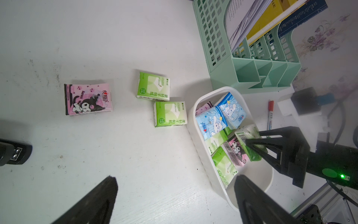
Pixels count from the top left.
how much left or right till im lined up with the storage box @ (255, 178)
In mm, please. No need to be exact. 208 mm right or so.
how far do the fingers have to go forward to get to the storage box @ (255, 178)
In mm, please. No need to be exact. It's 156 mm.
